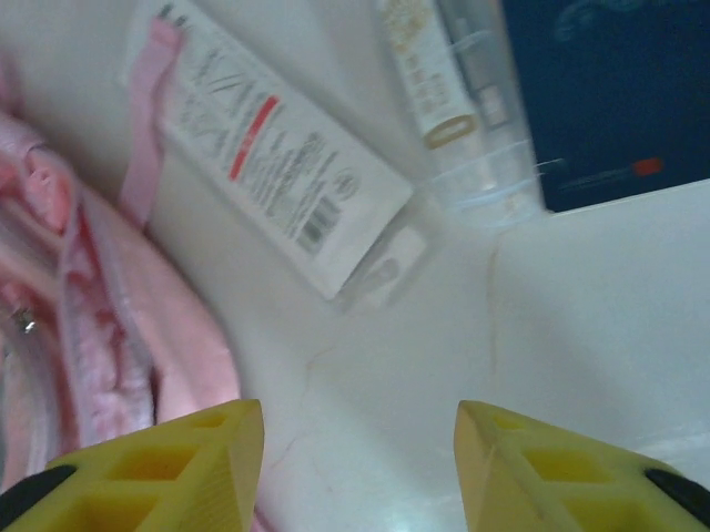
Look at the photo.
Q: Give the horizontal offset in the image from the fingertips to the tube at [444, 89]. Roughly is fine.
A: Right 3 cm.
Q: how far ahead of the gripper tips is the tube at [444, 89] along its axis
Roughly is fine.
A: Roughly 12 cm.
